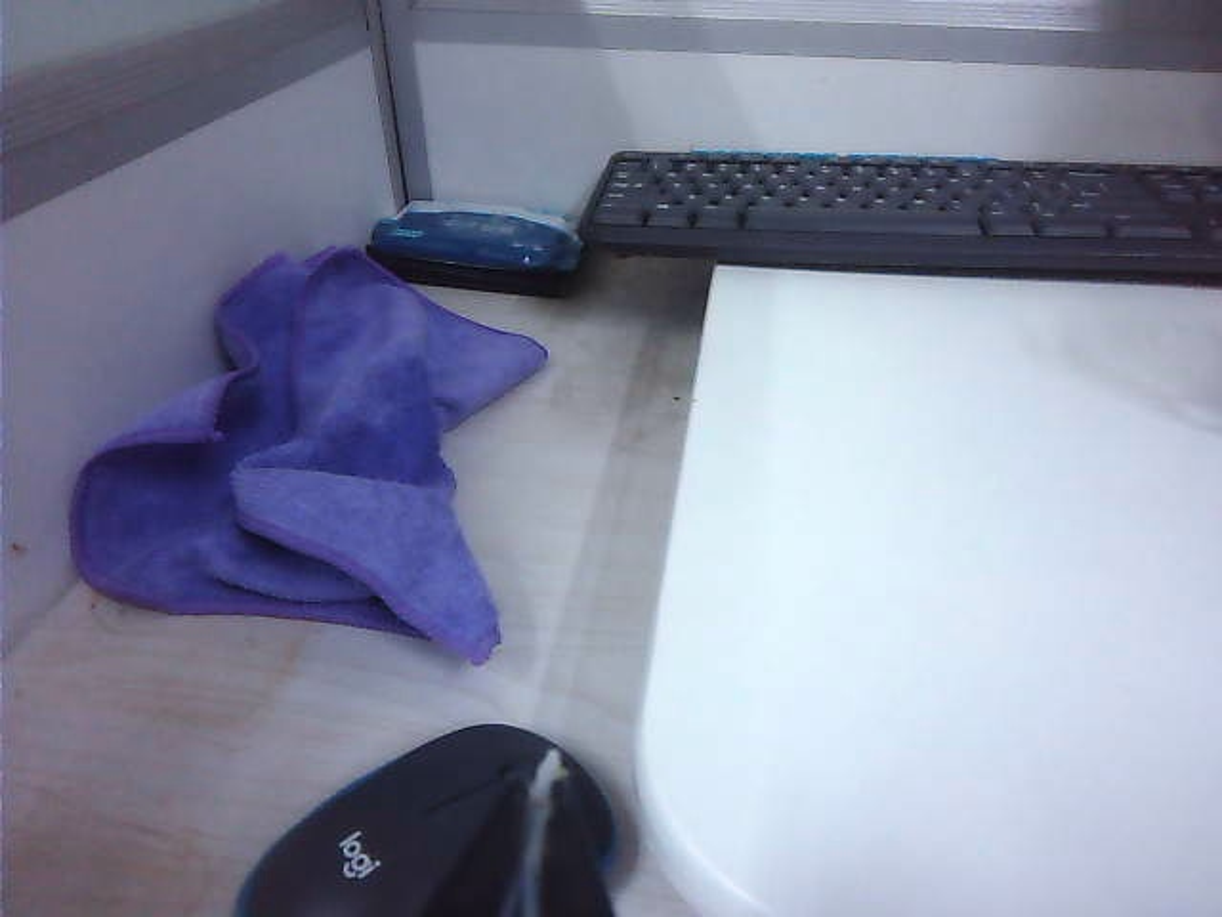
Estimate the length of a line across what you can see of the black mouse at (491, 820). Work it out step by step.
Physical size ≈ 7.8 cm
Opposite edges: (302, 820), (611, 820)
Size in the image = 611 - 302 = 309 px
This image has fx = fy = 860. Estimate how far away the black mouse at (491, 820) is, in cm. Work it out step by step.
Distance = focal length × physical size / size in the image = 860 × 7.8 / 309 = 21.7 cm
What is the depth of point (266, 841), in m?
0.24
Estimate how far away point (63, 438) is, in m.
0.31
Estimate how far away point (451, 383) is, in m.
0.41
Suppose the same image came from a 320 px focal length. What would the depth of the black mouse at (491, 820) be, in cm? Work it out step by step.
Distance = focal length × physical size / size in the image = 320 × 7.8 / 309 = 8.1 cm
